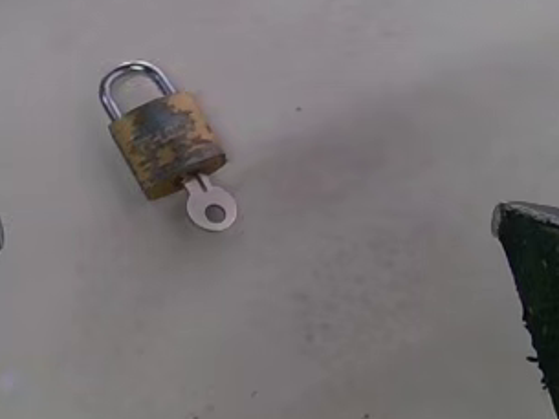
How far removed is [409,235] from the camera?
0.186 meters

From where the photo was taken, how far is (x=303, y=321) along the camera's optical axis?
6.91 inches

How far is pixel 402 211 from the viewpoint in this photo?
7.43 inches

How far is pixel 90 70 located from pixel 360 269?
97mm

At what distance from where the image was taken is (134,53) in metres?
0.210

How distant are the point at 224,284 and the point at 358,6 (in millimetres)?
97

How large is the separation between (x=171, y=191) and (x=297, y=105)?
0.143ft

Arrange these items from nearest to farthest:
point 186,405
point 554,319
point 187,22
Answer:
point 554,319
point 186,405
point 187,22

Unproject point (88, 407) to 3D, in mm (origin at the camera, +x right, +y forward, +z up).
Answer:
(-44, 161, -45)

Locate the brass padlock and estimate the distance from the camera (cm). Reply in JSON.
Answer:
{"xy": [167, 145], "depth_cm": 18.6}

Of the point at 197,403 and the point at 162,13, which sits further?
the point at 162,13

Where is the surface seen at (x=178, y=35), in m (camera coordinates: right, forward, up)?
(-0.030, 0.214, 0.052)

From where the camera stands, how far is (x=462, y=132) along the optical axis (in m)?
0.200

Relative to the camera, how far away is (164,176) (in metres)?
0.183

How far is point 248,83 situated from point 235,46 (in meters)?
0.014

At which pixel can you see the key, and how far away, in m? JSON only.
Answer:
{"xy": [208, 207], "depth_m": 0.188}

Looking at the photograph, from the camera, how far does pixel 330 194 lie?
191 mm

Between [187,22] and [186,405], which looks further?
[187,22]

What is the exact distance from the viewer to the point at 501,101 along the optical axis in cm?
20.5
